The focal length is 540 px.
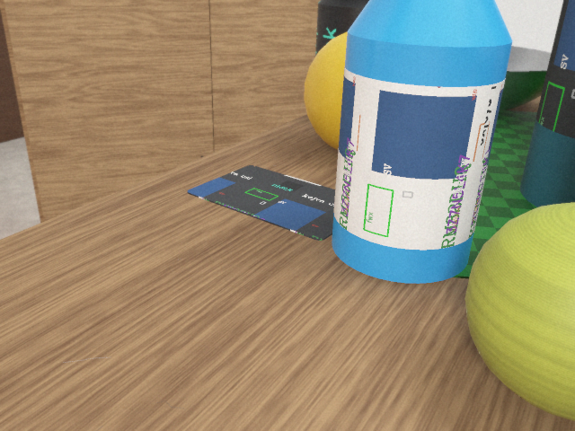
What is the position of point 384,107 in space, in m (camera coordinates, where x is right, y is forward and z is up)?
(0.033, 0.184, 0.037)

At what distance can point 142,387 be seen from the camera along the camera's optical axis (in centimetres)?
15.6

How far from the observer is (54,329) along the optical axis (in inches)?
7.04

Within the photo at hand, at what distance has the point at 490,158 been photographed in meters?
0.347

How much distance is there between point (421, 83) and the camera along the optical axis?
176mm

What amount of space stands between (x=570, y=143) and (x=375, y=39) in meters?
0.132

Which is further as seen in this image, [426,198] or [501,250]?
[426,198]

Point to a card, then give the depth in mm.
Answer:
(274, 199), 278 mm

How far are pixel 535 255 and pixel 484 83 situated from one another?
7.1cm

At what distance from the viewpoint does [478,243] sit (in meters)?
0.240

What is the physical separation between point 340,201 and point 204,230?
68 millimetres

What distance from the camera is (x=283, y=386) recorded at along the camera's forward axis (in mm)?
158

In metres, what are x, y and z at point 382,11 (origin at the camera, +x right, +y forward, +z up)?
(0.032, 0.181, 0.069)

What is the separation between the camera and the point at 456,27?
17.2 centimetres

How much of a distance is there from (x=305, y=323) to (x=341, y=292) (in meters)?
0.025

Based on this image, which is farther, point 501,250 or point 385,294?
point 385,294

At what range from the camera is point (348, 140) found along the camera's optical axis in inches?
8.00

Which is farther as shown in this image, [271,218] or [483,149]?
[271,218]
